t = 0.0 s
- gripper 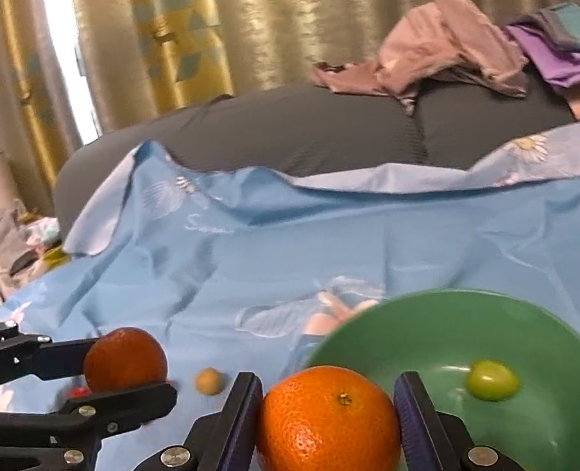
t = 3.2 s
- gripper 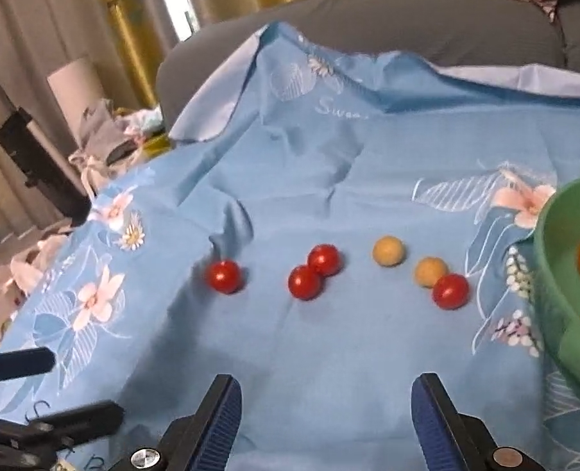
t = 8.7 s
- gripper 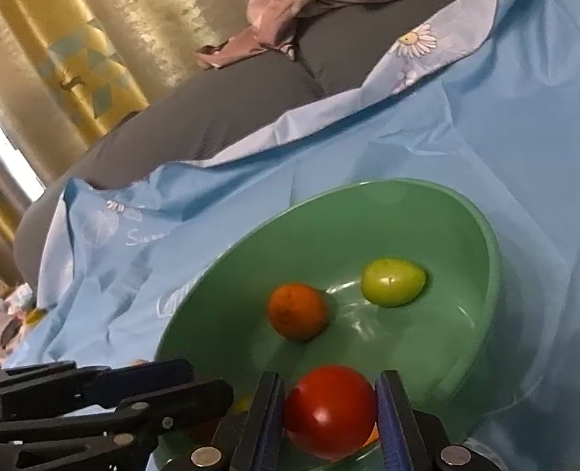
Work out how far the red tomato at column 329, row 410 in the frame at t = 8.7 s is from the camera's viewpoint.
4.1 in
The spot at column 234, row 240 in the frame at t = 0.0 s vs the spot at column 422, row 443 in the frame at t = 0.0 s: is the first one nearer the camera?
nope
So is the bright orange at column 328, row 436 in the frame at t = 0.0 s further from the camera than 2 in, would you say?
yep
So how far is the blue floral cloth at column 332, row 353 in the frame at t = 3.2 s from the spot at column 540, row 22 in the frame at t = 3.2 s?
23.7 in
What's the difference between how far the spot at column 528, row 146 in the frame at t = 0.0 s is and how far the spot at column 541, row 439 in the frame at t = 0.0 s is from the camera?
11.1 in
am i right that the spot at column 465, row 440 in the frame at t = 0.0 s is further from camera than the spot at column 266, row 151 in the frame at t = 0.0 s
nope
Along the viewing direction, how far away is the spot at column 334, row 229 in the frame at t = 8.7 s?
11.1 in
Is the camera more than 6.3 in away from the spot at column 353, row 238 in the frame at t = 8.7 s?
yep
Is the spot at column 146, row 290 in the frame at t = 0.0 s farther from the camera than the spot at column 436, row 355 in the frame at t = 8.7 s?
yep
